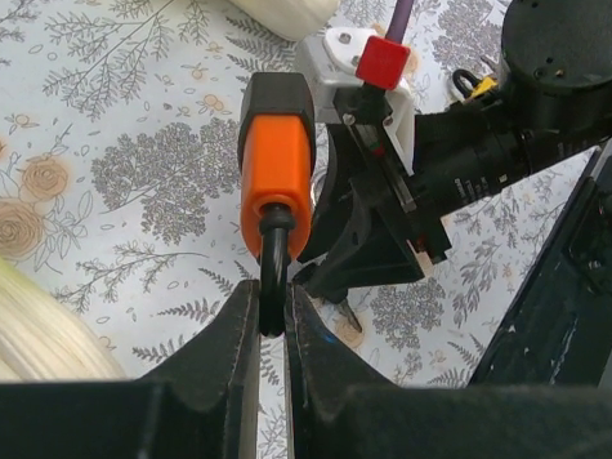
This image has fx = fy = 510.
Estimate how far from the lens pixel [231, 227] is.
Pixel [231, 227] sits 378 mm from the camera.
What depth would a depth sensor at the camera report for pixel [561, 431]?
In this image, the depth of pixel [561, 431] is roughly 33 mm.
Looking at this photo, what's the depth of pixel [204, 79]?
The depth of pixel [204, 79] is 404 mm.
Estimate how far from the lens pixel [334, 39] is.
The distance between the lens and pixel [334, 39] is 238 mm.
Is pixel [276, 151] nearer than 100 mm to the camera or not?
no
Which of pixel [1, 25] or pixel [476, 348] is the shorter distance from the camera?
Of pixel [1, 25] and pixel [476, 348], the one in front from the camera's view is pixel [1, 25].
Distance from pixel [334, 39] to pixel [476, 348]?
Measured point to point, pixel [476, 348] and pixel [334, 39] are 326 mm apart.
